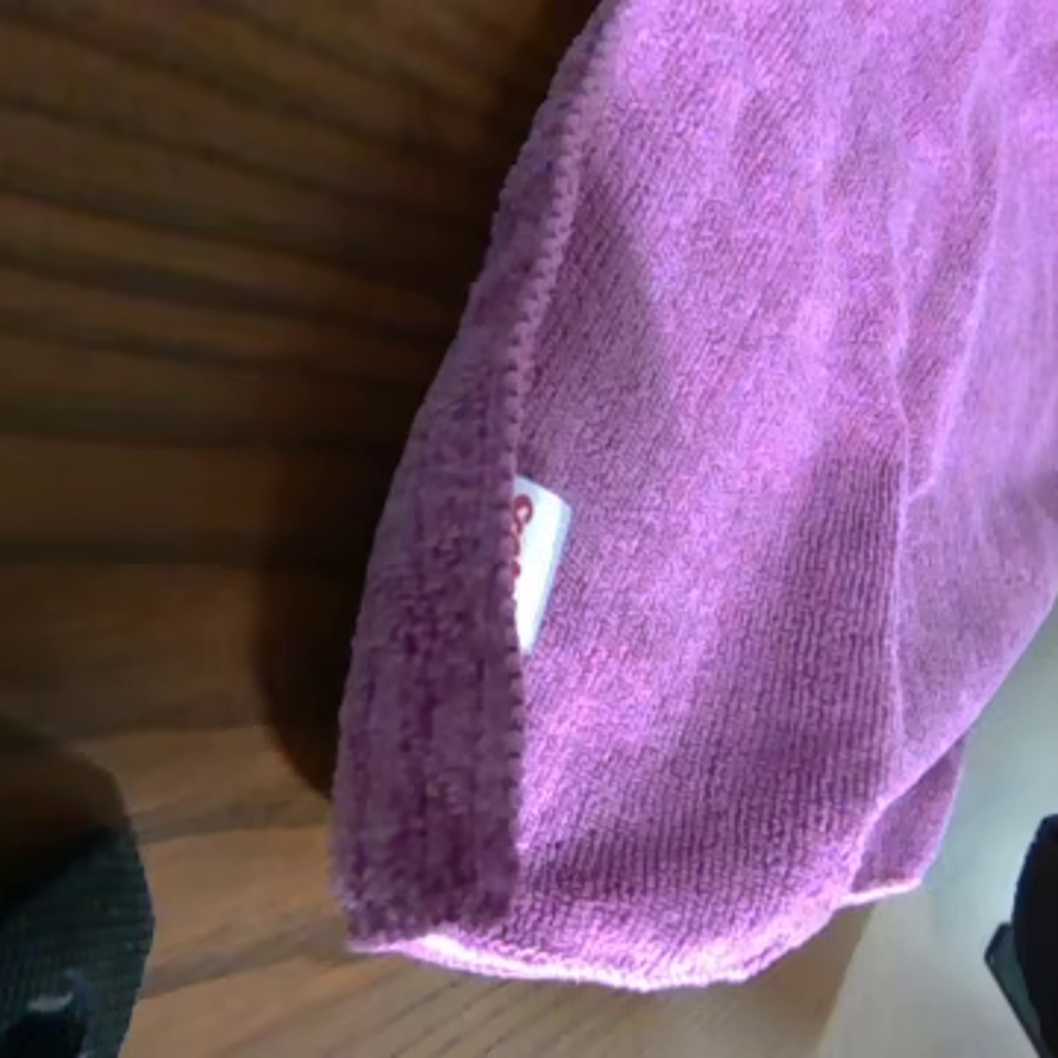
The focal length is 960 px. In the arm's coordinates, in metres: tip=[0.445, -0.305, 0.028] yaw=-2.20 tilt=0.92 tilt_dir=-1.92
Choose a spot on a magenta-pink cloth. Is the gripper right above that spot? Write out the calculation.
Magenta-pink cloth: at (806, 342)
Spot straight below the gripper: (327, 762)
Gap right in the picture ≈ 0.110 m
Gap up in the picture ≈ 0.048 m
Picture right, in the arm's axes = (cos(yaw), sin(yaw)) = (cos(-2.20), sin(-2.20)) = (-0.589, -0.808)
Picture up, in the arm's axes = (-sin(yaw), cos(yaw)) = (0.808, -0.589)
Move = gap right × picture right + gap up × picture up = 0.110 × (-0.589, -0.808) + 0.048 × (0.808, -0.589) = (-0.026, -0.117) m
Target = tip + move = (0.445, -0.305) + (-0.026, -0.117) = (0.419, -0.422) m
Distance to move = √((-0.026)² + (-0.117)²) = 0.120 m
Lined up (within 0.02 m)? 0.120 ≥ 0.02, so no
